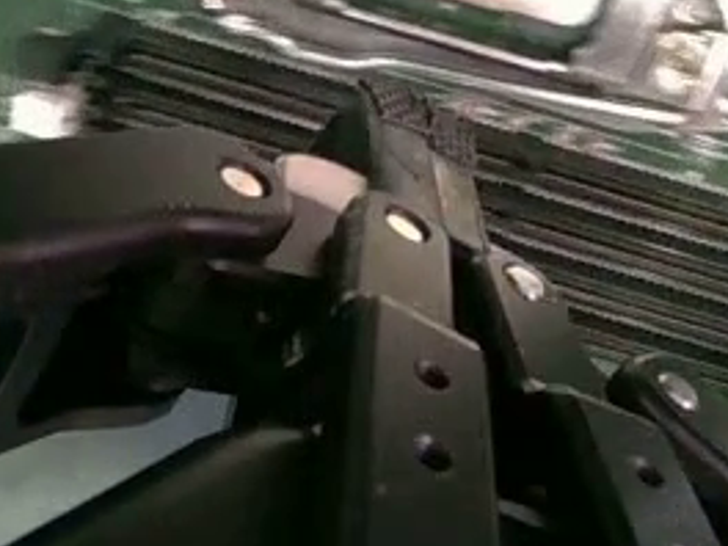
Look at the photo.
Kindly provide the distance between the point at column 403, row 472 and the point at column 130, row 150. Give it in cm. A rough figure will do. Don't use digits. four centimetres
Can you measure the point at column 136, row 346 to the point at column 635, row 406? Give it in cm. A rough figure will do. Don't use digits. five centimetres
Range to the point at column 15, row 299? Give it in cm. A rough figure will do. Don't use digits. nine centimetres
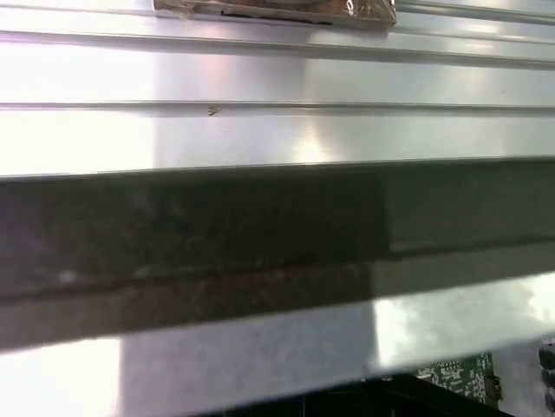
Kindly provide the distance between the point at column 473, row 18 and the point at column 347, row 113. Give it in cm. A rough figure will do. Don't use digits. fourteen centimetres
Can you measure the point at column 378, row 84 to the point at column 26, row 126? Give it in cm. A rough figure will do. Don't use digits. twenty-two centimetres
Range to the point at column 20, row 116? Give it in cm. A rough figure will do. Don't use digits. nineteen centimetres
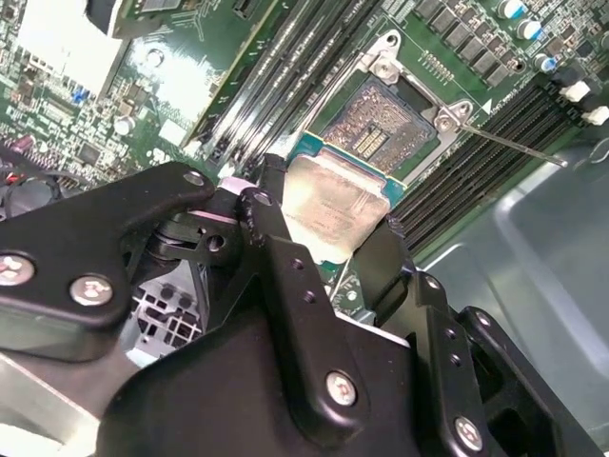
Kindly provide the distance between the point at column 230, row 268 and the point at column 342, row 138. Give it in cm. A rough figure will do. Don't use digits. thirteen centimetres
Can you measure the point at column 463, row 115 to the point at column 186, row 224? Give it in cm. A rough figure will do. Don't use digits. eighteen centimetres
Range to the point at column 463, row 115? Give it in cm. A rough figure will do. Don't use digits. twenty-one centimetres
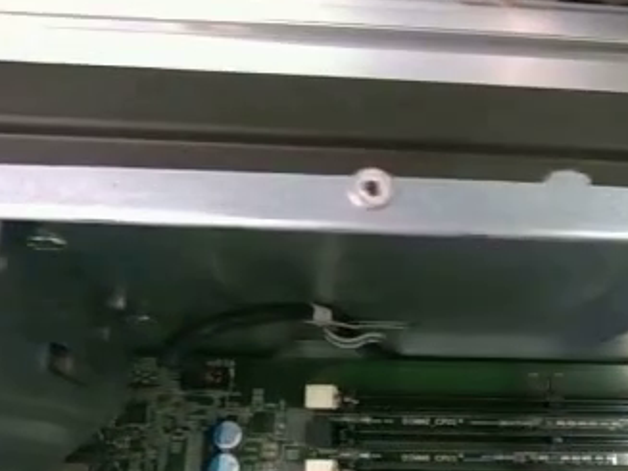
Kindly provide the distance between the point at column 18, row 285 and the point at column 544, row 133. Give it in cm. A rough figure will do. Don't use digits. eight centimetres
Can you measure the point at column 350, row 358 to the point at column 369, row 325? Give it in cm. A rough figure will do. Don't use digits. three centimetres
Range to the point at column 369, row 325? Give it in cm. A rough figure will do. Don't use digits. twenty centimetres
